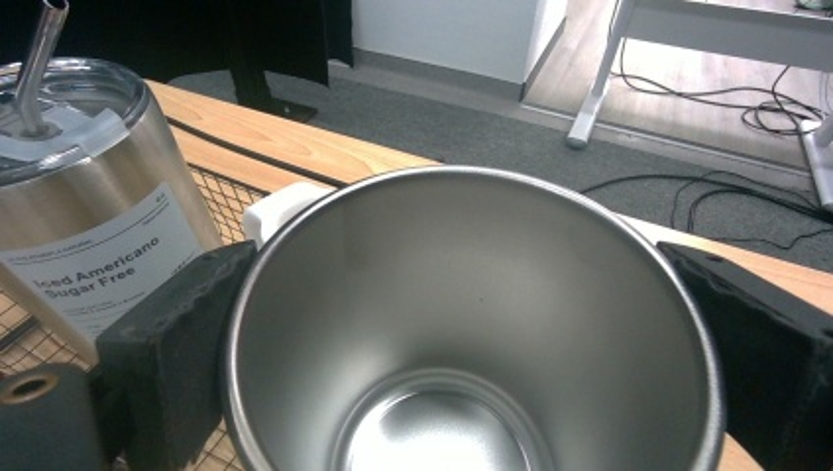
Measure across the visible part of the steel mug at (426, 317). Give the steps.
Physical size ≈ 7.9 cm
Edges: (232, 317), (700, 317)
Size in the image = 700 - 232 = 468 px
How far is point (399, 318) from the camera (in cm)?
10.9
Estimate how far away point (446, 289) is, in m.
0.108
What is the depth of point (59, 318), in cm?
17.7
